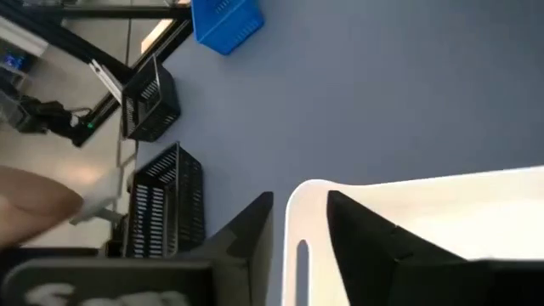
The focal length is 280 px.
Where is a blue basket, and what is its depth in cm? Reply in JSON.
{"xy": [227, 19], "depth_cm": 42.0}
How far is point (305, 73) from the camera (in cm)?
35.9
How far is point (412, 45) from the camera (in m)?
0.28
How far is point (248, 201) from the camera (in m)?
0.34
